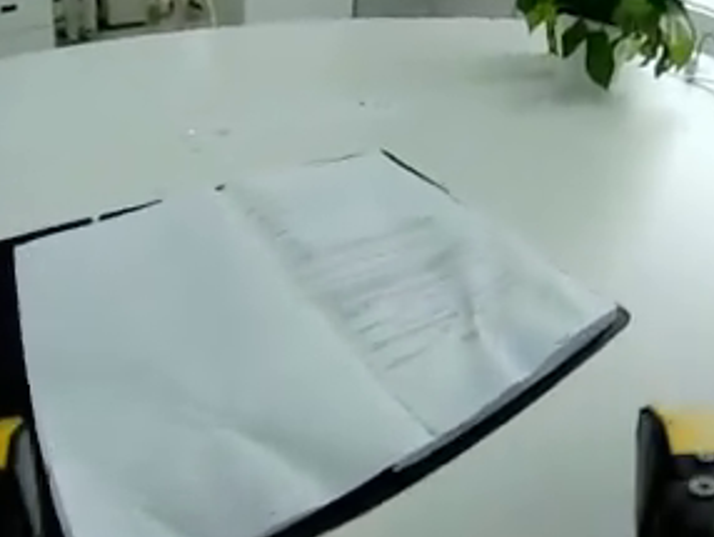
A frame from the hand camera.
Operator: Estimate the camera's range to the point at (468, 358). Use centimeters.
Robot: 30.8 cm
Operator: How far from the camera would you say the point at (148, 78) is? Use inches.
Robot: 28.3 in
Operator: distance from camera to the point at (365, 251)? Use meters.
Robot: 0.390 m
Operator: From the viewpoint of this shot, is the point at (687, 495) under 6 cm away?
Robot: no
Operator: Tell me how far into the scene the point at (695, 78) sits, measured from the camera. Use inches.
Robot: 44.0 in
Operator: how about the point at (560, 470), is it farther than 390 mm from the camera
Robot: no
